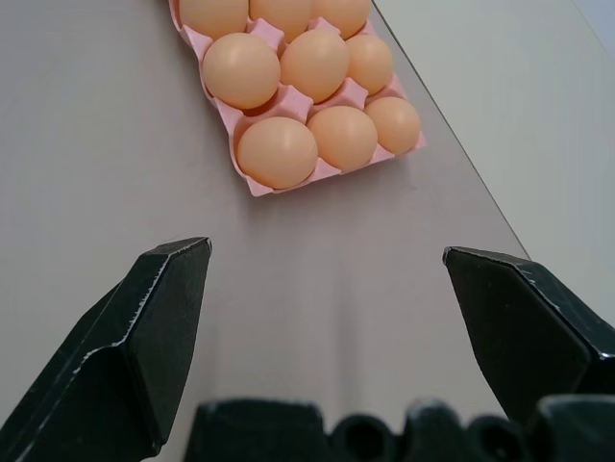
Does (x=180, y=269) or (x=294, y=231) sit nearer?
(x=180, y=269)

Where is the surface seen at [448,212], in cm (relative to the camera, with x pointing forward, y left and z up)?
(28.7, -11.0, 1.3)

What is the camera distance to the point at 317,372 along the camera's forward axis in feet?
0.66

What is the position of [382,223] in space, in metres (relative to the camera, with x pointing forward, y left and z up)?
(0.254, -0.053, 0.004)

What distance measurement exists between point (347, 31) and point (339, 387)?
228 mm

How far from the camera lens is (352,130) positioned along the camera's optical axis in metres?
0.22

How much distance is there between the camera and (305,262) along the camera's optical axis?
222mm

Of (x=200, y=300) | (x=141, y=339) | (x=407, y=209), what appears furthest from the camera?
(x=407, y=209)

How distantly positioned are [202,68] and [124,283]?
0.17 metres

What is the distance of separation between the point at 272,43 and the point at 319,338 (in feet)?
0.57

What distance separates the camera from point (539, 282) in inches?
2.71

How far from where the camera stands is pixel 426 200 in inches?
11.00

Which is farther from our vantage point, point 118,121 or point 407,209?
point 407,209

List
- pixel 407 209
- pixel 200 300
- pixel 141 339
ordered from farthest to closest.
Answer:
pixel 407 209 > pixel 200 300 > pixel 141 339

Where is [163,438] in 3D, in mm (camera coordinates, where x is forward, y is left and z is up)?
(68, 25, -38)

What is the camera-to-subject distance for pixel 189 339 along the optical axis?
86 mm

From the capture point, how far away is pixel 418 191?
280 millimetres

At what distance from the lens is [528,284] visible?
6.9 centimetres

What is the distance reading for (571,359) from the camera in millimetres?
60

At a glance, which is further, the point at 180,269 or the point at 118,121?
the point at 118,121

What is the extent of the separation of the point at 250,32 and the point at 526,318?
0.22 m

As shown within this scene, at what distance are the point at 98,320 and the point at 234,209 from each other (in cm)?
15.9
